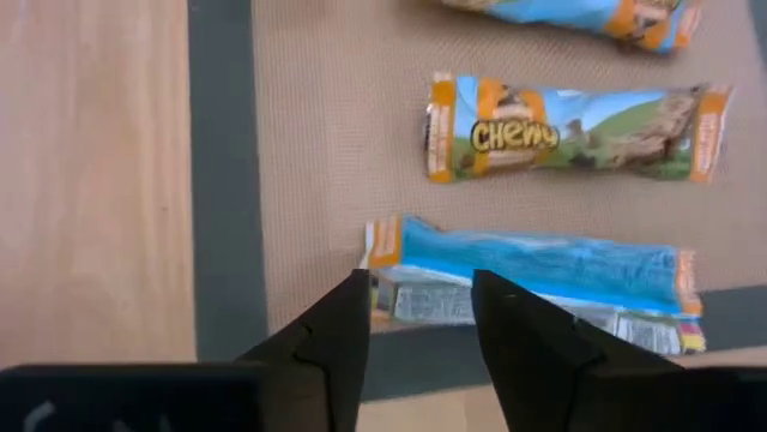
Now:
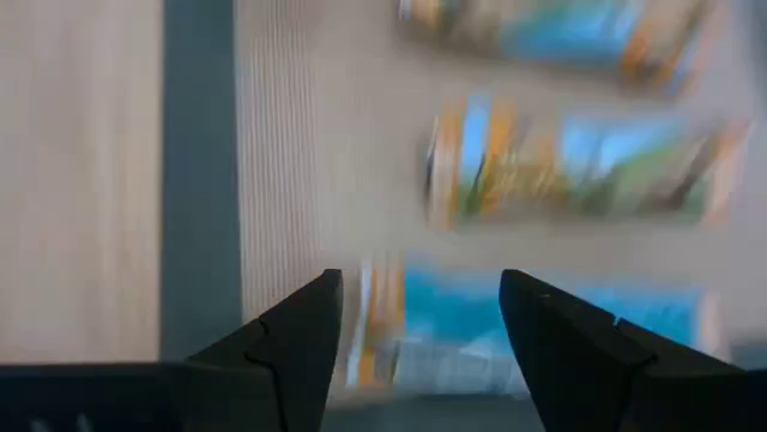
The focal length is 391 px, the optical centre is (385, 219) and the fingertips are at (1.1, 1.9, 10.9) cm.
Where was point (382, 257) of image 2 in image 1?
[384, 216]
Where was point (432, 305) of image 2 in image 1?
[427, 250]
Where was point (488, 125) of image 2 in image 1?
[480, 90]
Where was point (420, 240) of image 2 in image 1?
[419, 196]
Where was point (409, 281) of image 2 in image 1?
[406, 230]
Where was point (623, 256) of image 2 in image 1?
[608, 211]
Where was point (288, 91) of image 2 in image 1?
[300, 67]
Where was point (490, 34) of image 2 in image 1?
[486, 1]
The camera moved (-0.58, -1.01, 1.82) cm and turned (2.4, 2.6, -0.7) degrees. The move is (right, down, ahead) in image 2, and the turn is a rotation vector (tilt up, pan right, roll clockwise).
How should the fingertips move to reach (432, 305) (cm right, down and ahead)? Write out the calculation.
Match in image 1: (427, 250)
Lens distortion: small
Without the rotation = (427, 250) rotated by (-2.4, -2.6, 0.7) degrees = (409, 267)
Disparity in y = 267 − 305 = -38 px
Pixels from centre = 267 − 219 = 48 px
Depth = (focal length × move down − pixels from centre × move ahead) / disparity = (391 × (-1.01) − 48 × 1.82) / (-38) = (-394.91 − 87.36) / (-38) = -482.27 / (-38) = 12.7 cm
Right of the camera = (x − centre x) × depth / focal length = (432 − 385) × 12.7 / 391 = 1.5 cm
Down from the camera = (y − centre y) × depth / focal length = (305 − 219) × 12.7 / 391 = 2.8 cm
Offset = (right, down, depth) − fingertips = (1.5, 2.8, 12.7) − (1.1, 1.9, 10.9) = (0.4, 0.9, 1.8) cm
Between the fingers? maybe
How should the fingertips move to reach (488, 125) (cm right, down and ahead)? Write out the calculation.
Match in image 1: (480, 90)
Lens distortion: small
Without the rotation = (480, 90) rotated by (-2.4, -2.6, 0.7) degrees = (462, 110)
Disparity in x = 462 − 488 = -26 px
Pixels from centre = 462 − 385 = 77 px
Depth = (focal length × move right − pixels from centre × move ahead) / disparity = (391 × (-0.58) − 77 × 1.82) / (-26) = (-226.78 − 140.14) / (-26) = -366.92 / (-26) = 14.1 cm
Right of the camera = (x − centre x) × depth / focal length = (488 − 385) × 14.1 / 391 = 3.7 cm
Down from the camera = (y − centre y) × depth / focal length = (125 − 219) × 14.1 / 391 = -3.4 cm
Offset = (right, down, depth) − fingertips = (3.7, -3.4, 14.1) − (1.1, 1.9, 10.9) = (2.6, -5.3, 3.2) cm
Between the fingers? no
